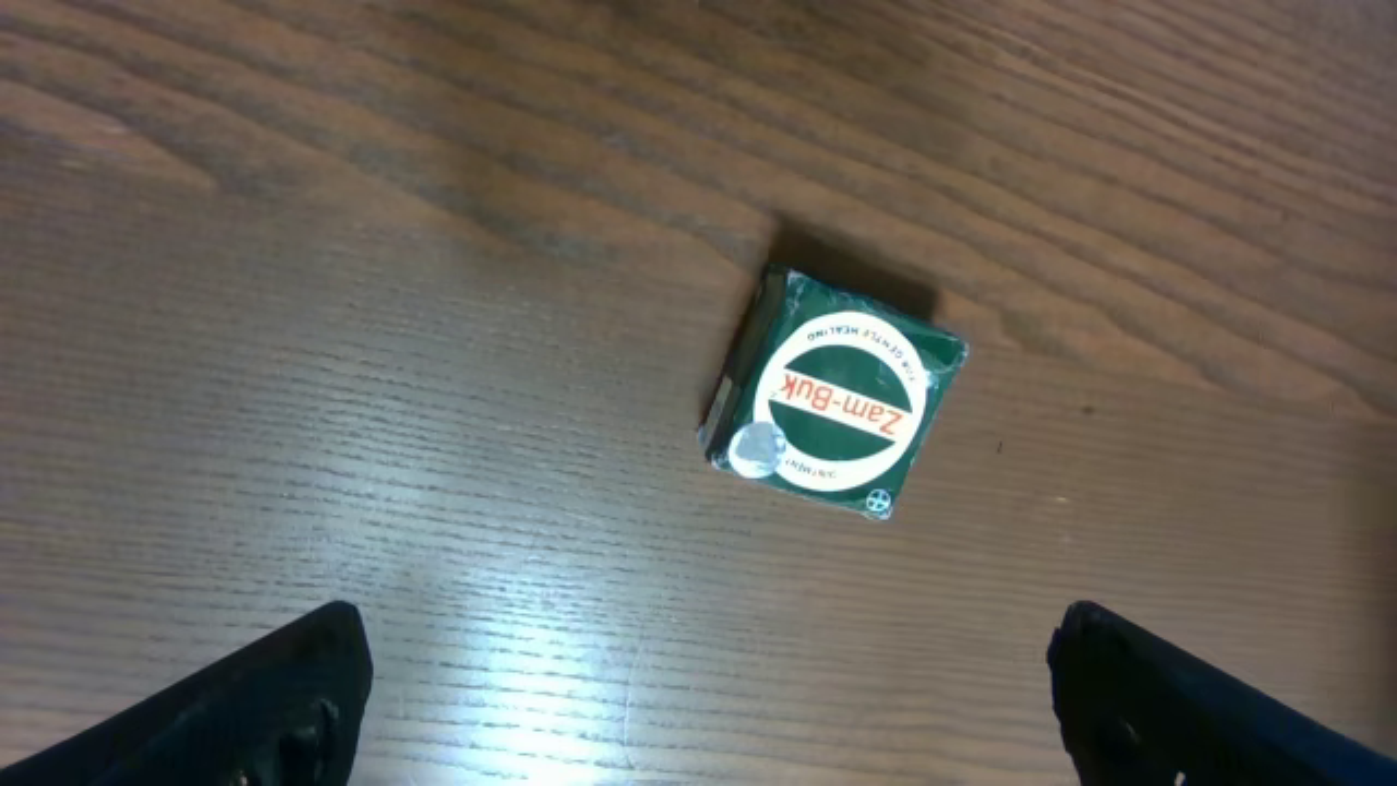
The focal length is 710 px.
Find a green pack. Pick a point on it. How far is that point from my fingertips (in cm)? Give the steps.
Where the fingertips would meet: pixel (696, 645), depth ~ 9.5 cm
Green pack: pixel (841, 370), depth ~ 21.0 cm
Forward = object depth - fingertip depth = 21.0 - 9.5 = 11.5 cm
Right of the fingertips ~ 4.2 cm
Down from the fingertips ~ -4.1 cm
Total distance = sqrt(forward**2 + right**2 + down**2) = sqrt(11.5**2 + 4.2**2 + (-4.1)**2) = 12.9 cm
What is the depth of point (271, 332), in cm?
19.6
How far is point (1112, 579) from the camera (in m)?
0.288
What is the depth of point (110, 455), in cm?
19.4
